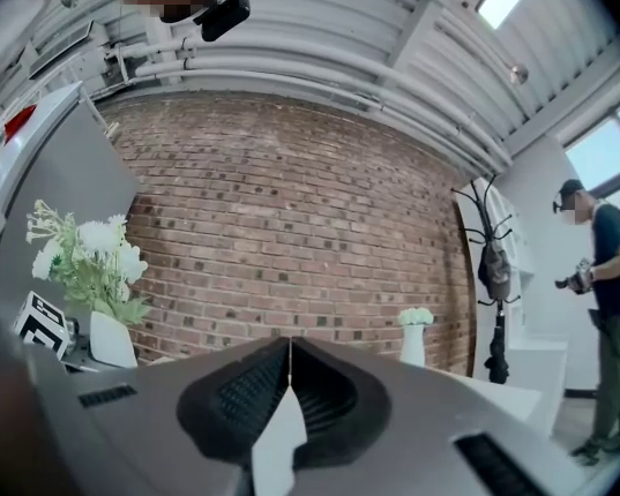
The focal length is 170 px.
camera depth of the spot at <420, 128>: 127.3 cm
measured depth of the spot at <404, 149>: 127.7 cm
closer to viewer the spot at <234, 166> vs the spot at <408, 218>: the spot at <234, 166>
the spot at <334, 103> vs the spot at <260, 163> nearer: the spot at <260, 163>
